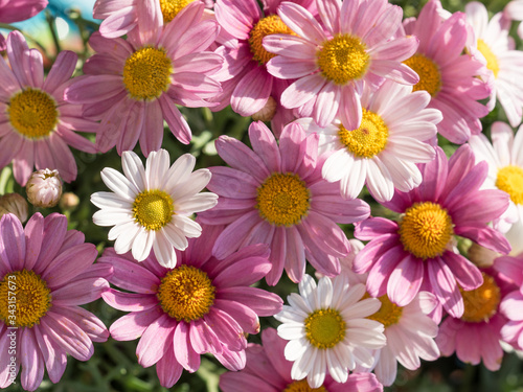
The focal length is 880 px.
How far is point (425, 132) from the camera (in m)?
0.25
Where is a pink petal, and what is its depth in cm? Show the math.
Pixel: (253, 299)
Endpoints: (220, 290), (280, 306)
Apparent size = sqrt((280 - 220)^2 + (306 - 290)^2) = 62 px
Real size ≈ 1.8 cm
Depth = focal length * real size / apparent size = 880 * 1.8 / 62 = 25.5 cm
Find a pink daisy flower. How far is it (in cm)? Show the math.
Pixel: (190, 305)
Endpoints: (111, 326), (276, 295)
Apparent size = sqrt((276 - 111)^2 + (326 - 295)^2) = 168 px
Real size ≈ 4.9 cm
Depth = focal length * real size / apparent size = 880 * 4.9 / 168 = 25.7 cm
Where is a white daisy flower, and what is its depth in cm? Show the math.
Pixel: (380, 142)
Endpoints: (327, 180), (430, 98)
Apparent size = sqrt((430 - 327)^2 + (180 - 98)^2) = 132 px
Real size ≈ 3.8 cm
Depth = focal length * real size / apparent size = 880 * 3.8 / 132 = 25.3 cm
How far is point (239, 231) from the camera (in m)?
0.26
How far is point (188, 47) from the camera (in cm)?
25.5
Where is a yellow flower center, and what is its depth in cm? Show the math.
Pixel: (186, 294)
Endpoints: (158, 291), (213, 296)
Apparent size = sqrt((213 - 158)^2 + (296 - 291)^2) = 55 px
Real size ≈ 1.6 cm
Depth = focal length * real size / apparent size = 880 * 1.6 / 55 = 25.6 cm
